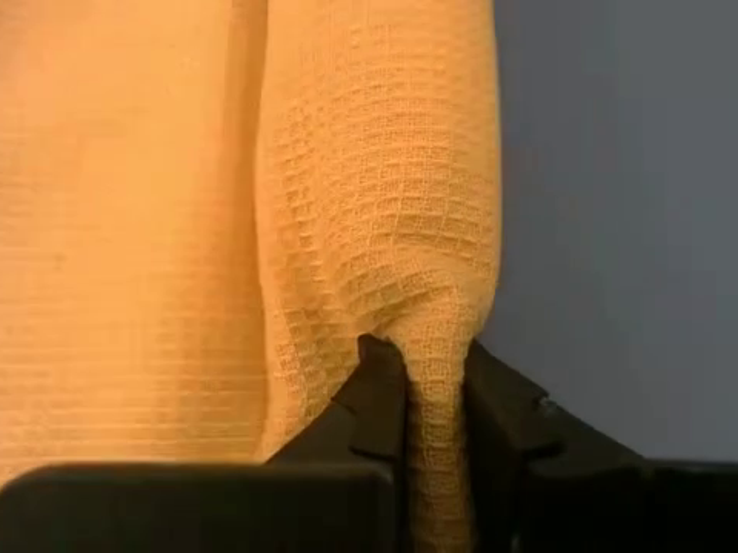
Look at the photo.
point (288, 139) farther than point (478, 492) by (centimetres):
3.3
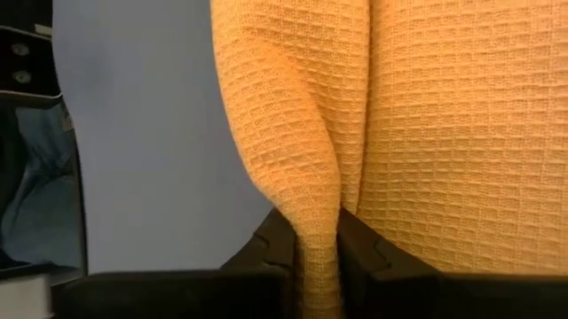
point (330, 245) farther than point (175, 280) by (centimetres):
4.5
